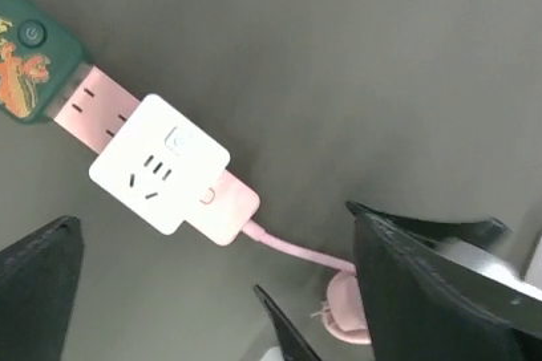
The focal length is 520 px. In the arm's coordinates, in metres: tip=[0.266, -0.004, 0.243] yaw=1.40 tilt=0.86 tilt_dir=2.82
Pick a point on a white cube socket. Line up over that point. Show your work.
White cube socket: at (160, 163)
Where the gripper would land: (176, 187)
Gap right in the image: about -0.009 m
Gap up in the image: about 0.014 m
Image right, in the arm's axes = (cos(yaw), sin(yaw)) = (cos(1.40), sin(1.40)) = (0.170, 0.985)
Image up, in the arm's axes = (-sin(yaw), cos(yaw)) = (-0.985, 0.170)
Move = gap right * image right + gap up * image up = -0.009 * (0.170, 0.985) + 0.014 * (-0.985, 0.170) = (-0.015, -0.006) m
Goal = tip + move = (0.266, -0.004) + (-0.015, -0.006) = (0.251, -0.010) m
Distance to move = sqrt((-0.015)^2 + (-0.006)^2) = 0.016 m
Already lined up (within 0.02 m)? 0.016 < 0.02, so yes
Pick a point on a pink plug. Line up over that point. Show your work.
Pink plug: at (346, 301)
Where the gripper would land: (176, 187)
Gap right in the image: about 0.117 m
Gap up in the image: about -0.082 m
Image right, in the arm's axes = (cos(yaw), sin(yaw)) = (cos(1.40), sin(1.40)) = (0.170, 0.985)
Image up, in the arm's axes = (-sin(yaw), cos(yaw)) = (-0.985, 0.170)
Move = gap right * image right + gap up * image up = 0.117 * (0.170, 0.985) + (-0.082) * (-0.985, 0.170) = (0.101, 0.101) m
Goal = tip + move = (0.266, -0.004) + (0.101, 0.101) = (0.367, 0.097) m
Distance to move = sqrt(0.101^2 + 0.101^2) = 0.143 m
Already lined up (within 0.02 m)? 0.143 >= 0.02, so no
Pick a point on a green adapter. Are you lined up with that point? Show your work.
Green adapter: at (17, 57)
Where the gripper would land: (176, 187)
Gap right in the image: about -0.084 m
Gap up in the image: about 0.072 m
Image right, in the arm's axes = (cos(yaw), sin(yaw)) = (cos(1.40), sin(1.40)) = (0.170, 0.985)
Image up, in the arm's axes = (-sin(yaw), cos(yaw)) = (-0.985, 0.170)
Move = gap right * image right + gap up * image up = -0.084 * (0.170, 0.985) + 0.072 * (-0.985, 0.170) = (-0.085, -0.071) m
Goal = tip + move = (0.266, -0.004) + (-0.085, -0.071) = (0.181, -0.075) m
Distance to move = sqrt((-0.085)^2 + (-0.071)^2) = 0.111 m
Lined up (within 0.02 m)? 0.111 >= 0.02, so no
